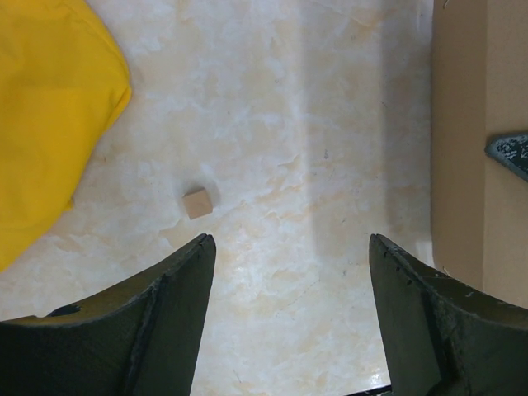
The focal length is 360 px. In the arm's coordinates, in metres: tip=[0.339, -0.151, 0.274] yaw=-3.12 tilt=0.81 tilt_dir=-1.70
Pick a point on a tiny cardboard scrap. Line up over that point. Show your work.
Tiny cardboard scrap: pixel (196, 200)
Spot straight below the gripper: (257, 199)
Error right in the picture ≈ -0.063 m
Error up in the picture ≈ 0.001 m
Picture right, in the arm's axes = (cos(yaw), sin(yaw)) = (cos(-3.12), sin(-3.12)) = (-1.000, -0.022)
Picture up, in the arm's axes = (-sin(yaw), cos(yaw)) = (0.022, -1.000)
Move = error right · picture right + error up · picture up = -0.063 · (-1.000, -0.022) + 0.001 · (0.022, -1.000) = (0.063, 0.000) m
Goal = tip + move = (0.339, -0.151) + (0.063, 0.000) = (0.402, -0.151) m
Length of the move = √(0.063² + 0.000²) = 0.063 m
Already lined up (within 0.02 m)? 0.063 ≥ 0.02, so no
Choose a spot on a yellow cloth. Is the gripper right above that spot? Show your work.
Yellow cloth: pixel (34, 76)
Spot straight below the gripper: (257, 199)
Error right in the picture ≈ -0.201 m
Error up in the picture ≈ 0.116 m
Picture right, in the arm's axes = (cos(yaw), sin(yaw)) = (cos(-3.12), sin(-3.12)) = (-1.000, -0.022)
Picture up, in the arm's axes = (-sin(yaw), cos(yaw)) = (0.022, -1.000)
Move = error right · picture right + error up · picture up = -0.201 · (-1.000, -0.022) + 0.116 · (0.022, -1.000) = (0.204, -0.112) m
Goal = tip + move = (0.339, -0.151) + (0.204, -0.112) = (0.543, -0.263) m
Length of the move = √(0.204² + (-0.112)²) = 0.233 m
Lined up (within 0.02 m)? 0.233 ≥ 0.02, so no
